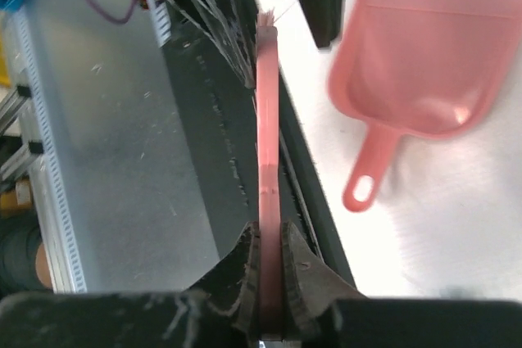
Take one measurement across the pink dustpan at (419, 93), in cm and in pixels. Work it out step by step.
Physical span ≈ 14.4 cm
Edges: (335, 60), (482, 118)
Span in the image = √((482 - 335)² + (118 - 60)²) = 158 px
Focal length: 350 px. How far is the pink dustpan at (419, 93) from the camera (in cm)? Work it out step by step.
Depth = focal length · physical span / span in the image = 350 · 14.4 / 158 = 31.9 cm
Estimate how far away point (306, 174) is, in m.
0.386
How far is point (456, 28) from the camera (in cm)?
29.4
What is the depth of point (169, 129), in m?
0.494
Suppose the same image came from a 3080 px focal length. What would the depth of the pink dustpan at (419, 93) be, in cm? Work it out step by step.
Depth = focal length · physical span / span in the image = 3080 · 14.4 / 158 = 280.7 cm
